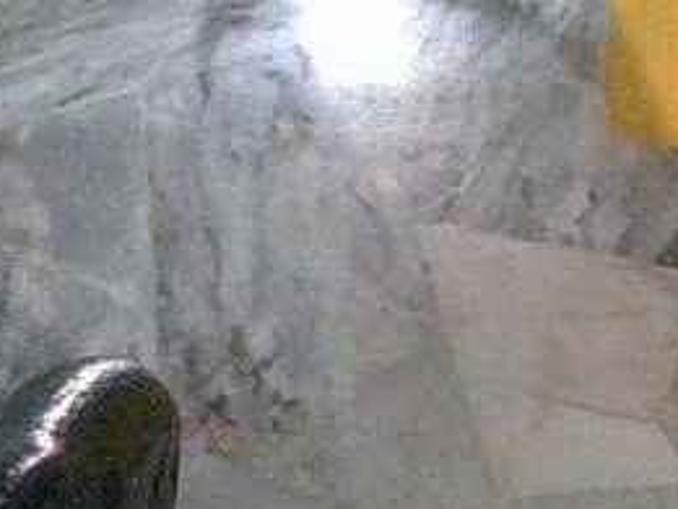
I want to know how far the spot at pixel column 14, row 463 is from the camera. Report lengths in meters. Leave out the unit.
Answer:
0.078
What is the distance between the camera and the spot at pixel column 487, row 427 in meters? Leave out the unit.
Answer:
0.968
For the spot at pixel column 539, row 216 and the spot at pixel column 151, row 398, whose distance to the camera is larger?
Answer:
spot at pixel column 539, row 216
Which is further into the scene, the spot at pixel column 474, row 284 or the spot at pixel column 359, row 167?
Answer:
spot at pixel column 359, row 167
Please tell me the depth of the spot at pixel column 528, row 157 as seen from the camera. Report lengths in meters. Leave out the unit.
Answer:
1.239
